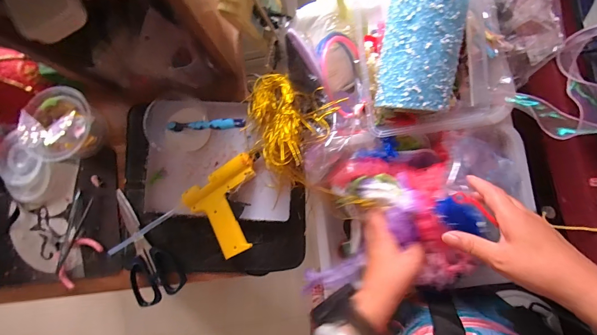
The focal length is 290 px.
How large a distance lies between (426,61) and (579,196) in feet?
0.94

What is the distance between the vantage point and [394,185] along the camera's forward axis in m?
0.40

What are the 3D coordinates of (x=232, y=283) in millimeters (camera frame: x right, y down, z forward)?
(-264, 468, 1178)

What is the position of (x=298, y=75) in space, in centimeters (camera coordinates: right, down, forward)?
(0.0, -12.0, 38.2)

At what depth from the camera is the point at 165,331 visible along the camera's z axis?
1.27 meters

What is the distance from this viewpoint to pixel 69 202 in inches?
19.35

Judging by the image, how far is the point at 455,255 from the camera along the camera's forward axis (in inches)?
14.50

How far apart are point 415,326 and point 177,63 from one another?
20.27 inches

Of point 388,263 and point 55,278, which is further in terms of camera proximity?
point 55,278

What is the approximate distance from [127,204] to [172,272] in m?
0.13

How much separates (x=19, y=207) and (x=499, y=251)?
707mm

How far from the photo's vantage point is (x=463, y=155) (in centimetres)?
39.0

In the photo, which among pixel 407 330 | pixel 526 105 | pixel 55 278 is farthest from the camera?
pixel 55 278

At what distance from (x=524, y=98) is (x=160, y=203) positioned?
0.58 m

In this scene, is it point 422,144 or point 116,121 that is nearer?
point 422,144

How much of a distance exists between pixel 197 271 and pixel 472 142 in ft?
1.46

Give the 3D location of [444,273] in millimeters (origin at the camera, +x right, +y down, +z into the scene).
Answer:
(183, 132, 366)

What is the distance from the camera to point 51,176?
1.606 ft

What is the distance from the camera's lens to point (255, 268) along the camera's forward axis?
452mm

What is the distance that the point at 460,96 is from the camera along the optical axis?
44.3cm

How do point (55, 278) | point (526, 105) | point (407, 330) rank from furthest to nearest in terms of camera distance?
point (55, 278), point (526, 105), point (407, 330)

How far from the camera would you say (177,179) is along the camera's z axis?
490 millimetres

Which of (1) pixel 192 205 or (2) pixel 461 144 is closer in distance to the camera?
(2) pixel 461 144
